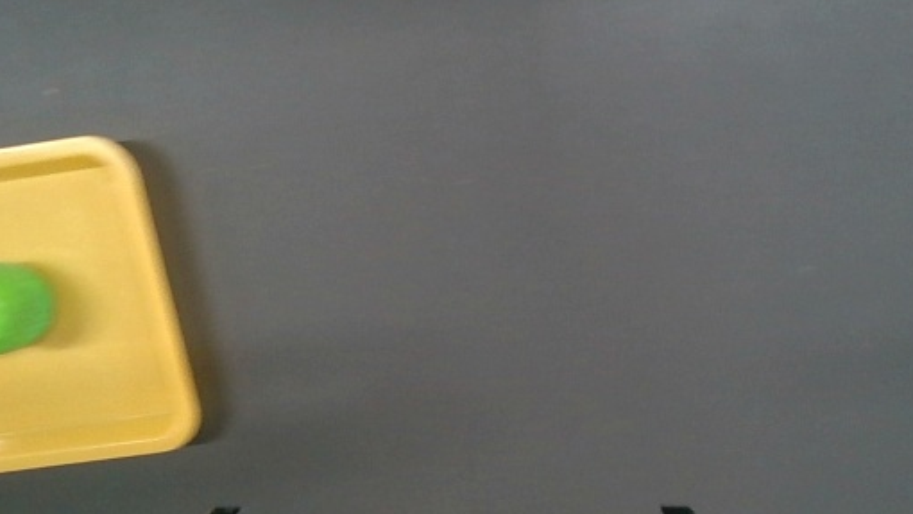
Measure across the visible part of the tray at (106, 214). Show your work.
Actual size ≈ 26.4 cm
Edge pixels: (17, 146), (57, 464)
Apparent size = √((57 - 17)² + (464 - 146)²) = 321 px
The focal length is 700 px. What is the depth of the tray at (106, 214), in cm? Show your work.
Distance from the camera = focal length · actual size / apparent size = 700 · 26.4 / 321 = 57.6 cm
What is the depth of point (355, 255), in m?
0.562
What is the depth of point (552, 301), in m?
0.570
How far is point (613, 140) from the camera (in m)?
0.540
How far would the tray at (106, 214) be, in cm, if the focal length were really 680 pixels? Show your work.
Distance from the camera = focal length · actual size / apparent size = 680 · 26.4 / 321 = 55.9 cm
